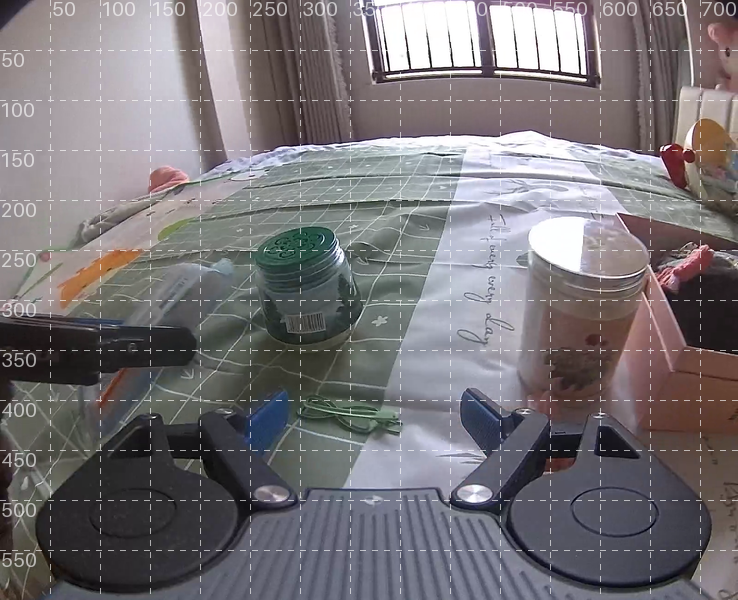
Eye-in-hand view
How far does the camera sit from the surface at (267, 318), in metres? Approx. 0.26 m.
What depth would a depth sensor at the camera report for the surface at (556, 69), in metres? Approx. 1.42 m.
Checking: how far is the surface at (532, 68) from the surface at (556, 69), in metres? Approx. 0.14 m.
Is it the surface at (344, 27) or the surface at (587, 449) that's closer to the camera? The surface at (587, 449).
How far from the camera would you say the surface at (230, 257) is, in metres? Approx. 0.42 m.
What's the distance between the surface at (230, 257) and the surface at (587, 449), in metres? Approx. 0.43 m.
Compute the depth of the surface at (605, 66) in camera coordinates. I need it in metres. Approx. 1.24 m.
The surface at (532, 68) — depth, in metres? Approx. 1.47 m.
